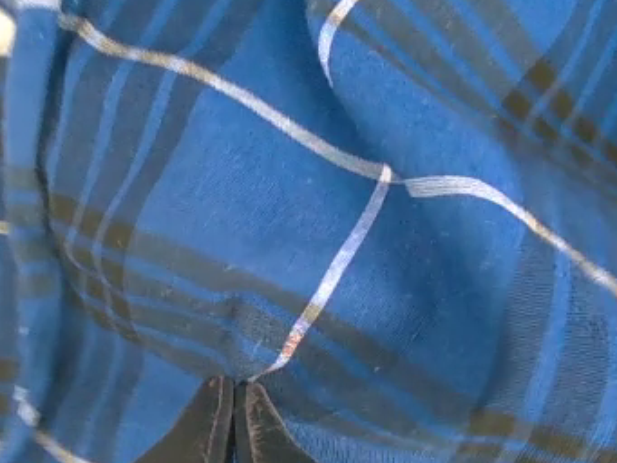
Pixel 453,454 is at a depth of 17.8 cm.
As far as I can tell, the plaid cloth at 489,143 is 17.1 cm from the camera.
Pixel 498,429 sits 17.6 cm from the camera.
In this image, the depth of pixel 572,138 is roughly 17.9 cm.
The depth of pixel 375,118 is 17.0 cm.
The estimated distance from pixel 375,118 to the plaid cloth at 489,143 is 2.7 cm.
Looking through the camera, pixel 552,293 is about 17.1 cm away.
Pixel 49,85 is at a depth of 17.0 cm.
